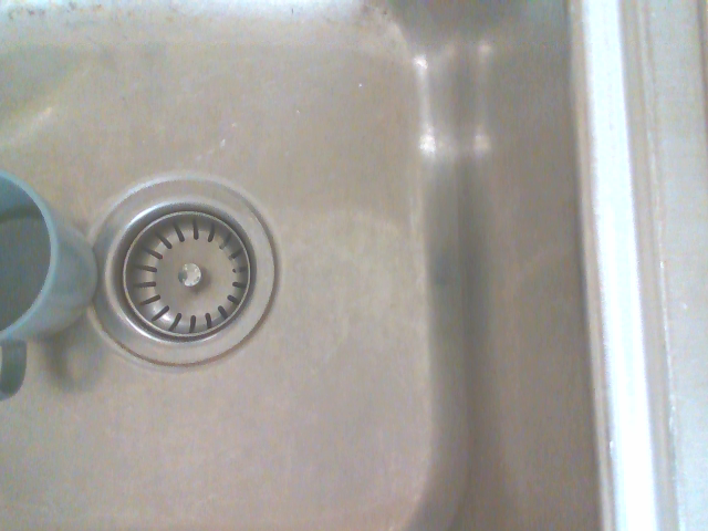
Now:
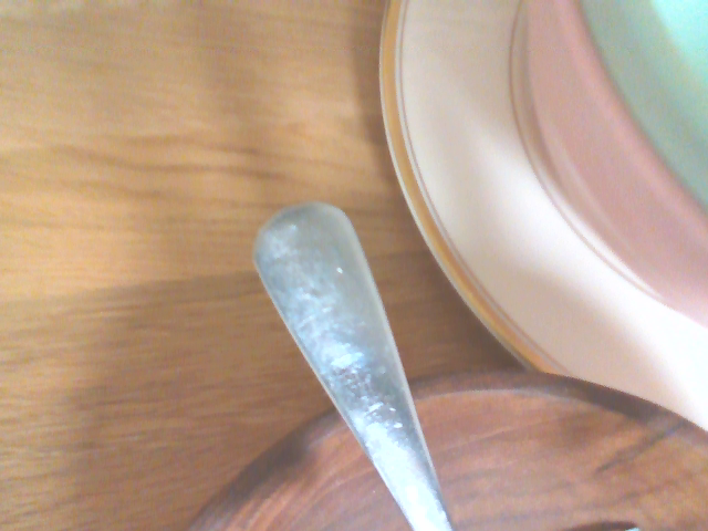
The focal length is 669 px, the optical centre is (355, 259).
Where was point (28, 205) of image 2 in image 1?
out of view
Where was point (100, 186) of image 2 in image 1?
out of view
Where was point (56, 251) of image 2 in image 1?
out of view
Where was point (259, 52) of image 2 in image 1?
out of view
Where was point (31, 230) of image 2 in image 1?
out of view
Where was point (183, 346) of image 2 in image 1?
out of view
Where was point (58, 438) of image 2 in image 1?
out of view
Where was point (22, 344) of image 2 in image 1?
out of view
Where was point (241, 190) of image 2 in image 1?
out of view
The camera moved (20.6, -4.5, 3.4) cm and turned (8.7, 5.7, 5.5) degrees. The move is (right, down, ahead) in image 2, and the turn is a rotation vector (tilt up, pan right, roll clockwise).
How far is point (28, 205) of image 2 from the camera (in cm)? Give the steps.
Match in image 1: out of view, so can't triangulate
Depth by eye ≈ 20.7 cm
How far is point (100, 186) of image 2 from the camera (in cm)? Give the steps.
Match in image 1: out of view, so can't triangulate
Depth by eye ≈ 21.0 cm
